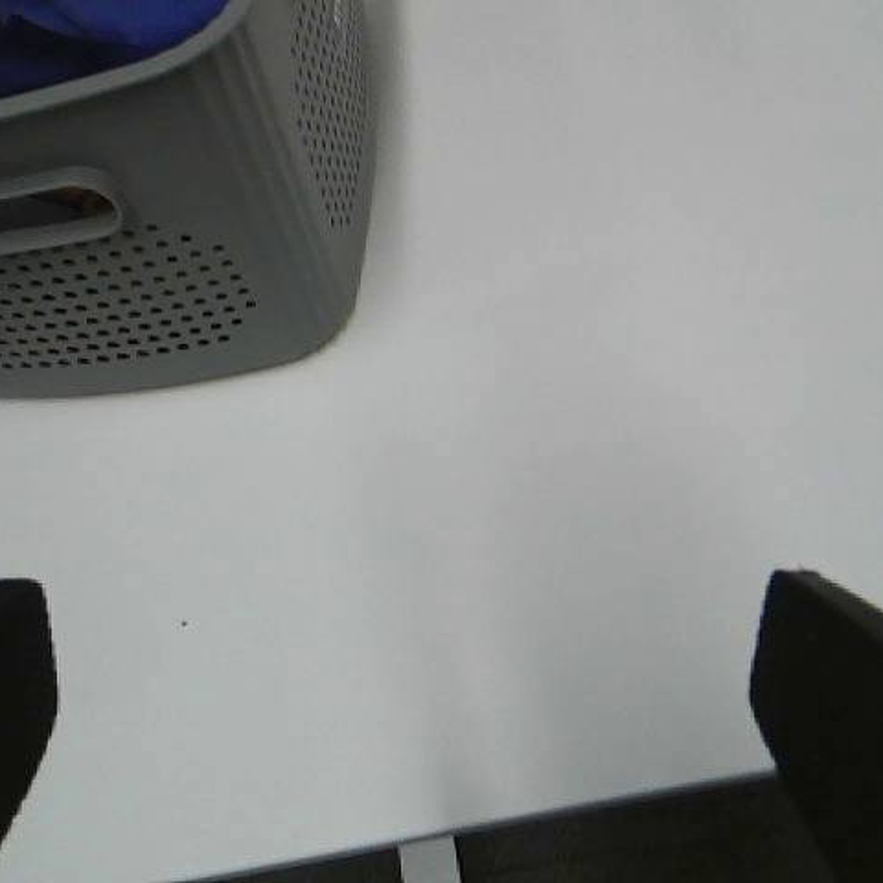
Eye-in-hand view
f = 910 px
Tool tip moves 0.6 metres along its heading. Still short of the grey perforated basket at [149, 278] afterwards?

Nope.

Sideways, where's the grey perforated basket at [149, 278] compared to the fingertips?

0.105 metres left, approximately.

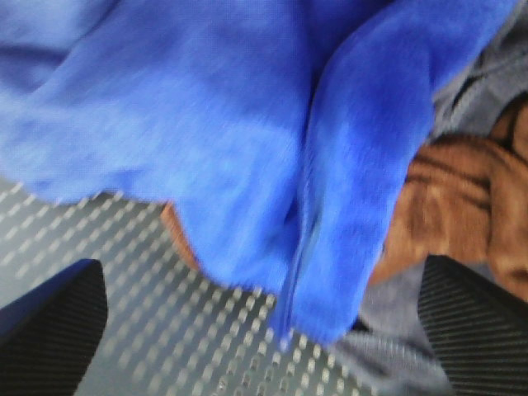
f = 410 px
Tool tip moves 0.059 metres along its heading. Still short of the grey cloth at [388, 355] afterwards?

Yep.

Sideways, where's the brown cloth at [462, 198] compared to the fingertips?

0.095 metres right, approximately.

